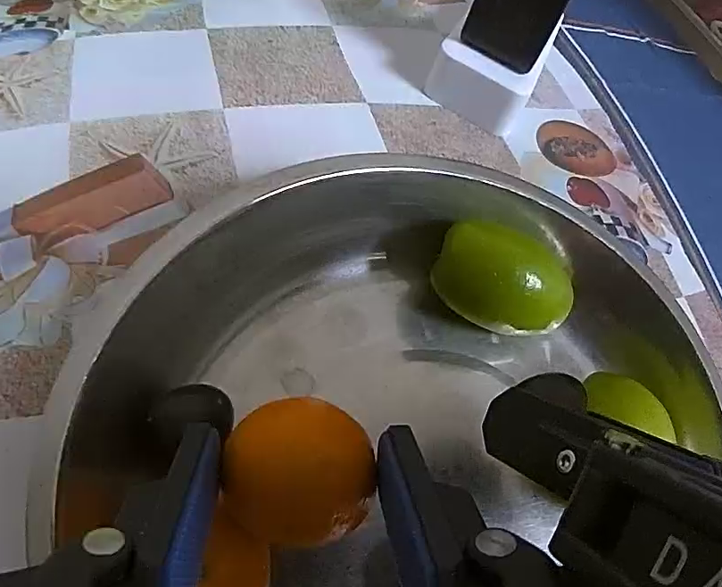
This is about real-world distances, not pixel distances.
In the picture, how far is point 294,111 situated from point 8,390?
6.40 inches

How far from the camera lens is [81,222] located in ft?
0.591

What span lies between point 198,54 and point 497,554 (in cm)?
24.2

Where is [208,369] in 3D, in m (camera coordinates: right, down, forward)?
(-0.047, 0.024, 0.166)

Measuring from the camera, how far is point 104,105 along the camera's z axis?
0.680ft

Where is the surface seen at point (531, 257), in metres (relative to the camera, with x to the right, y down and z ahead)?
(0.059, -0.012, 0.184)

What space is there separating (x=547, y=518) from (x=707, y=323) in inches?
5.57

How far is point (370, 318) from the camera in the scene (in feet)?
0.630

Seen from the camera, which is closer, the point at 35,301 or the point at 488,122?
the point at 35,301

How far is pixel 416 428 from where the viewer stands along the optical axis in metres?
0.179

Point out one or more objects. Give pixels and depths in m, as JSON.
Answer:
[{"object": "steel bowl", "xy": [140, 310], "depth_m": 0.143}, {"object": "table", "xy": [140, 78], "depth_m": 0.219}]

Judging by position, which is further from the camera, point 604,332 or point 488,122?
point 488,122

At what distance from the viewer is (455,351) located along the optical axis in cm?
19.5

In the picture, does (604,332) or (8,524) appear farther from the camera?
(604,332)

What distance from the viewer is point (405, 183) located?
189 mm

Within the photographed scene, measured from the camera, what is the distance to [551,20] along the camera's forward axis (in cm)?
21.0

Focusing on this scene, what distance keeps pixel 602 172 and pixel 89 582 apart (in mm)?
287

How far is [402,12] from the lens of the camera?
292mm
